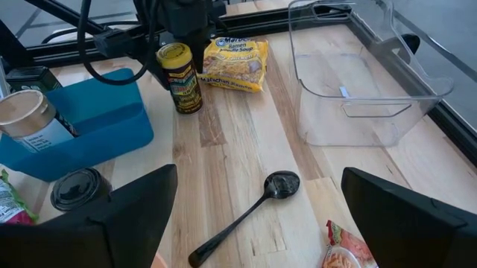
If I nudge the yellow lid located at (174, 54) horizontally to increase its separation from the gripper, does it move left or right?
=> left
With columns numbered from the right edge, is the column shift that would bring the blue tray located at (101, 107) to the centre positive or negative?
=> negative
To bring the yellow lid and the gripper together by moving only the gripper, which way should it go in the camera view: left or right?
=> left
